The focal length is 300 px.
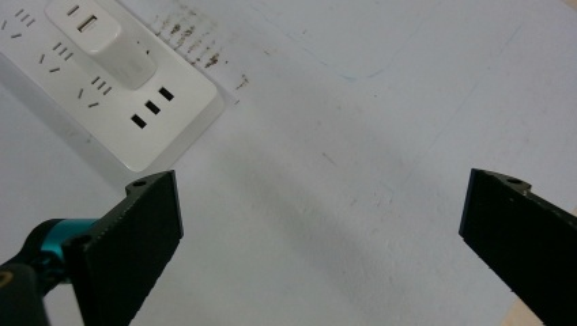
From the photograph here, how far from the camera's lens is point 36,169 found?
232mm

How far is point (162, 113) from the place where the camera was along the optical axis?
8.41 inches

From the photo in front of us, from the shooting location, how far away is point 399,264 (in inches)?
8.90

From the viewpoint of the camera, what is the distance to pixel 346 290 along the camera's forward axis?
0.222 metres

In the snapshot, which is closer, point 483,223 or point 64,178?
point 483,223

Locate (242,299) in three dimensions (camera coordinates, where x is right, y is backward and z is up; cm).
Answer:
(-3.3, -21.8, -10.2)

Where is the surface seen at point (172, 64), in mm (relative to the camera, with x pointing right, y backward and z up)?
(-87, -221, 74)

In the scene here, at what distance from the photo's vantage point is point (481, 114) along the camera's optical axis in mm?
252

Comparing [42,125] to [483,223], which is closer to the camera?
[483,223]

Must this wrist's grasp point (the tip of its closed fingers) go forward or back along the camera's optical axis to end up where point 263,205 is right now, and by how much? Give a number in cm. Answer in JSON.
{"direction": "forward", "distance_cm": 12.0}

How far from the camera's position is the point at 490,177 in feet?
0.280

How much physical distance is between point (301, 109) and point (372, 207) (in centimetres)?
9.8

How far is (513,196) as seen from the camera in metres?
0.077

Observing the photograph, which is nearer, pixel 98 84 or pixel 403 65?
pixel 98 84

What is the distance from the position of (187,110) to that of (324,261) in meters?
0.152

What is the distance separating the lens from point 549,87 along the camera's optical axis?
0.849 ft

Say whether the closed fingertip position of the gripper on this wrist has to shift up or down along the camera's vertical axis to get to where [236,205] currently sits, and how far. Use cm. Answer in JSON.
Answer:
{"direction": "down", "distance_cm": 2.7}

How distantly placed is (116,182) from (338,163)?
17.7 cm

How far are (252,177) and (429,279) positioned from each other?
15.7 cm

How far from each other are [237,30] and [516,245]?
0.828 feet

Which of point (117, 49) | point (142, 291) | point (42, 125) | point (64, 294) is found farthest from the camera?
point (42, 125)

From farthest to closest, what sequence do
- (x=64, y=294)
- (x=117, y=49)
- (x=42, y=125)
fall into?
(x=42, y=125) > (x=64, y=294) > (x=117, y=49)

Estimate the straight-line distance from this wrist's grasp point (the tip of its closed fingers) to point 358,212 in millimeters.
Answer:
133

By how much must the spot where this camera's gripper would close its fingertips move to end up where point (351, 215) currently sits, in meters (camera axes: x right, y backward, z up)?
(0.041, -0.120, -0.035)

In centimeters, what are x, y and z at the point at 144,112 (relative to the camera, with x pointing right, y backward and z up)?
(-10.4, -21.4, 3.7)

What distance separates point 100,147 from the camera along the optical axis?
0.237 m

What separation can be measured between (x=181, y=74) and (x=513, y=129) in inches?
10.86
